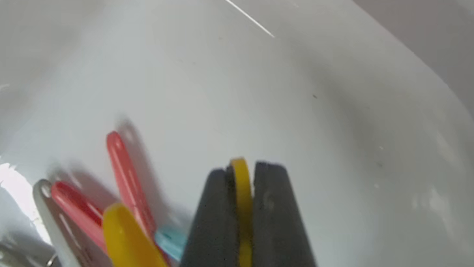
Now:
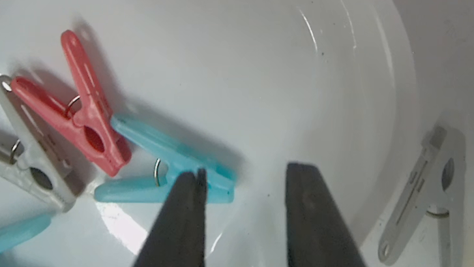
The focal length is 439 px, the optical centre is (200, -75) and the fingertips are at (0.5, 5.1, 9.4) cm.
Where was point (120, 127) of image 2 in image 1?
[165, 243]
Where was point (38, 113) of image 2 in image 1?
[77, 224]
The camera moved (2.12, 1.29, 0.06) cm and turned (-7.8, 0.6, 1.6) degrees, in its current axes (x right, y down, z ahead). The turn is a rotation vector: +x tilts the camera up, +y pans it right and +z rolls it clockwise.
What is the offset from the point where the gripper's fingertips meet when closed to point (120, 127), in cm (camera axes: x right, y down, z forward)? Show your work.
Same point in image 1: (165, 243)
Lens distortion: small
Corrected for the turn = (165, 243) rotated by (7.8, -0.6, -1.6) degrees = (171, 161)
Disparity in x = 171 - 120 = 51 px
Pixels from centre = 171 - 200 = -29 px
Depth = (focal length * move right - pixels from centre * move ahead) / disparity = (439 * 2.12 - (-29) * 0.06) / 51 = (930.68 - (-1.74)) / 51 = 932.42 / 51 = 18.3 cm
Right of the camera: about -3.4 cm
Down from the camera: about 7.8 cm
Offset = (right, down, depth) - fingertips = (-3.4, 7.8, 18.3) - (0.5, 5.1, 9.4) = (-3.9, 2.7, 8.9) cm
Is that point where the fingertips would close? no
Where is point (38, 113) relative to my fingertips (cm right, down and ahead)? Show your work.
Same point in image 1: (77, 224)
Lens distortion: small
Corrected for the turn = (77, 224) rotated by (7.8, -0.6, -1.6) degrees = (89, 147)
Disparity in x = 89 - 38 = 51 px
Pixels from centre = 89 - 200 = -111 px
Depth = (focal length * move right - pixels from centre * move ahead) / disparity = (439 * 2.12 - (-111) * 0.06) / 51 = (930.68 - (-6.66)) / 51 = 937.34 / 51 = 18.4 cm
Right of the camera: about -6.8 cm
Down from the camera: about 7.4 cm
Offset = (right, down, depth) - fingertips = (-6.8, 7.4, 18.4) - (0.5, 5.1, 9.4) = (-7.3, 2.3, 9.0) cm
Is that point where the fingertips would close? no
